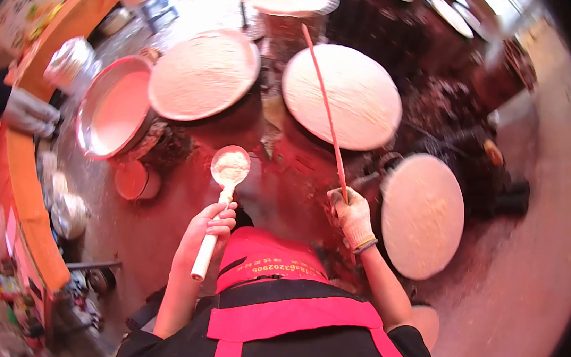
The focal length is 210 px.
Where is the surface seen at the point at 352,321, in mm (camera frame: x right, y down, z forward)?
(86, 174, 211)

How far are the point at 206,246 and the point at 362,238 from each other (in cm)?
28.3

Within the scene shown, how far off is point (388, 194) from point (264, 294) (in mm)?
455

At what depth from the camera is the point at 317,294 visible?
10.23 inches

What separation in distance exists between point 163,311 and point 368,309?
332 mm

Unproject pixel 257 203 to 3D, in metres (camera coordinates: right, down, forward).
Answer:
(-0.177, 0.158, 1.325)

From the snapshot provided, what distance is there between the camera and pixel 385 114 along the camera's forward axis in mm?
594

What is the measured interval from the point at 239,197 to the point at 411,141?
1.225m

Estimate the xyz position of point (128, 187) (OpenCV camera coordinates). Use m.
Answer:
(-0.986, 0.048, 1.077)

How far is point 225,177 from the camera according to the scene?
468mm

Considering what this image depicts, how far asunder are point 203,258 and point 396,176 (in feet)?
1.765

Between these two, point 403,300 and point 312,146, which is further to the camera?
point 312,146

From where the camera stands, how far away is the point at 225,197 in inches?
16.09

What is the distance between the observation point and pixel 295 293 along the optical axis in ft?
0.820

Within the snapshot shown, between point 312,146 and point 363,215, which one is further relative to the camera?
point 312,146

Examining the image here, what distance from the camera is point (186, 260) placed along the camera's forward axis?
0.286m

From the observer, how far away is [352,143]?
572mm

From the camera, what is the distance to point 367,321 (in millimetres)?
219

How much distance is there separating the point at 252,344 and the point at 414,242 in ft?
1.813

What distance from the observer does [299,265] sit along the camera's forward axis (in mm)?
447
